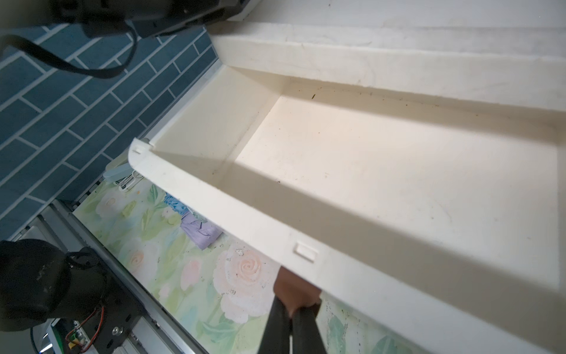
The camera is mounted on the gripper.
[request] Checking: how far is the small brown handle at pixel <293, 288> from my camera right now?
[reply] The small brown handle at pixel <293, 288> sits about 8.0 cm away.
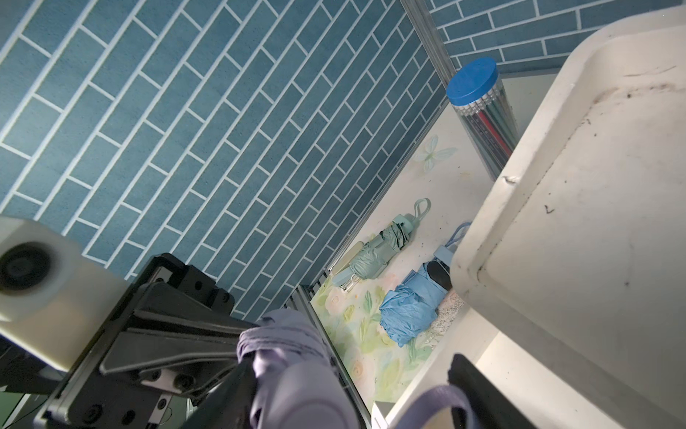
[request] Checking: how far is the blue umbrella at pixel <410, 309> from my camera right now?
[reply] The blue umbrella at pixel <410, 309> sits about 41.9 cm away.
